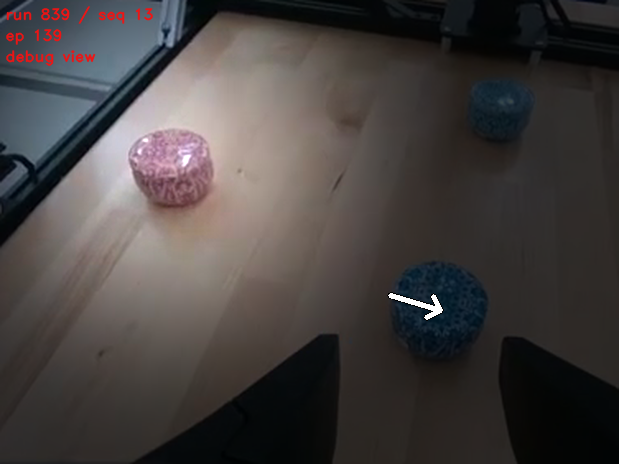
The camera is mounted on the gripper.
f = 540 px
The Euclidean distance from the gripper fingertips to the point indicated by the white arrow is 23 cm.
